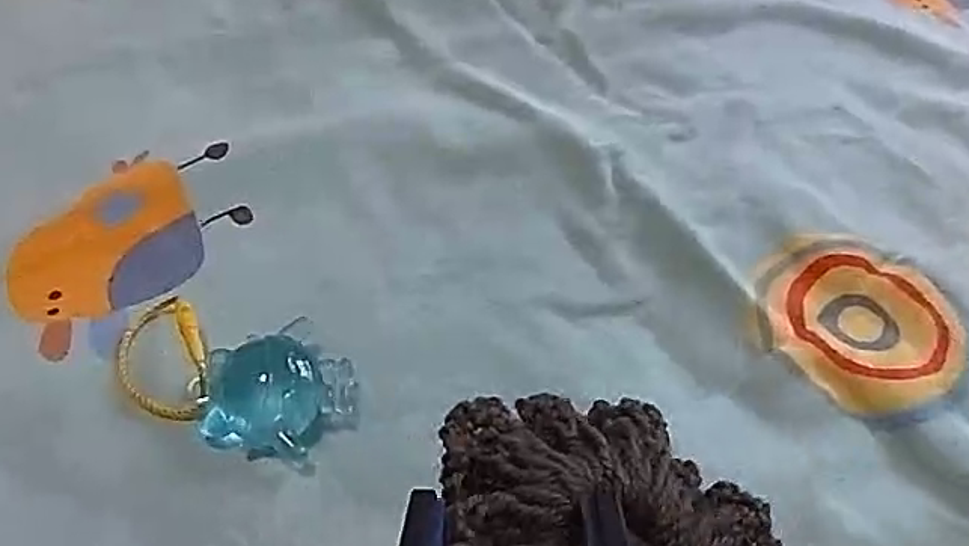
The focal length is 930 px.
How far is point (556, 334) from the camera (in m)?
0.184
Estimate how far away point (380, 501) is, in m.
0.157
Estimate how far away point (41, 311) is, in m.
0.179
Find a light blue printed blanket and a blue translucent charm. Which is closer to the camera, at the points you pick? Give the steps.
Light blue printed blanket: pixel (745, 91), depth ≈ 24.0 cm
Blue translucent charm: pixel (276, 391), depth ≈ 16.8 cm
Depths: 16.8 < 24.0
Answer: blue translucent charm
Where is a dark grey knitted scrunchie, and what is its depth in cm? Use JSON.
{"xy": [519, 466], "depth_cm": 12.5}
